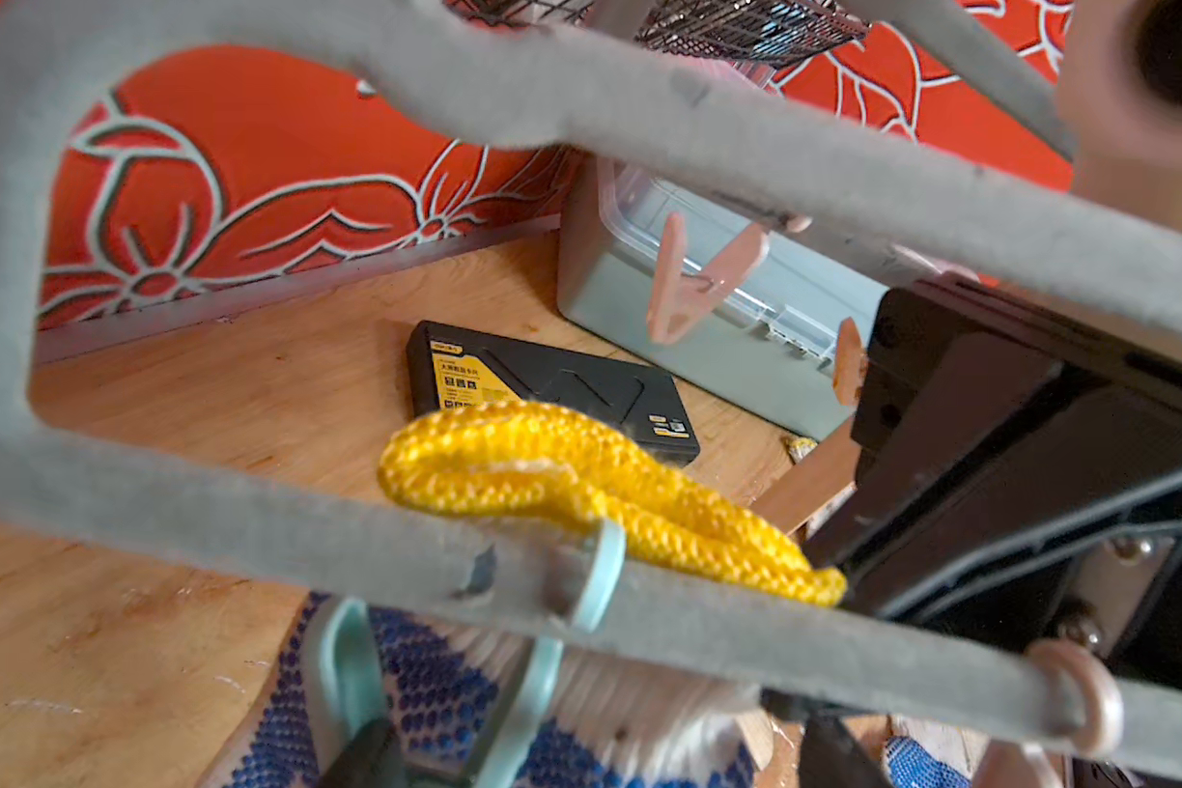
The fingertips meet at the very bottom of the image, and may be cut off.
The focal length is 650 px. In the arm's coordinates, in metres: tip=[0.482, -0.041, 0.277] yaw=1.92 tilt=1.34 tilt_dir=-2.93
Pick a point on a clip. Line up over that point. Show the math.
Clip: at (497, 750)
Going straight down, the gripper lands at: (544, 784)
Error right in the picture ~ -0.013 m
Error up in the picture ~ -0.001 m
Picture right, in the arm's axes = (cos(yaw), sin(yaw)) = (cos(1.92), sin(1.92)) = (-0.342, 0.940)
Picture up, in the arm's axes = (-sin(yaw), cos(yaw)) = (-0.940, -0.342)
Move = error right * picture right + error up * picture up = -0.013 * (-0.342, 0.940) + (-0.001) * (-0.940, -0.342) = (0.005, -0.012) m
New position = tip + move = (0.482, -0.041) + (0.005, -0.012) = (0.487, -0.053) m
Distance to move = sqrt(0.005**2 + (-0.012)**2) = 0.013 m
Lined up before the move (within 0.02 m)? 0.013 < 0.02, so yes
